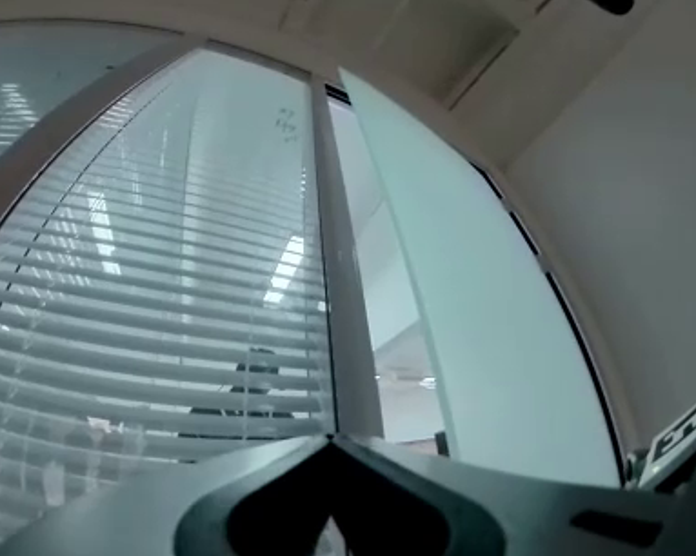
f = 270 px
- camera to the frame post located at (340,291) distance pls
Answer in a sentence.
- The frame post located at (340,291) is at a depth of 338 mm.
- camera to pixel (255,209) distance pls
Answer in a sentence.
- Pixel (255,209) is at a depth of 367 mm.
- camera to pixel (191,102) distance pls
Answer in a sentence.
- Pixel (191,102) is at a depth of 460 mm.
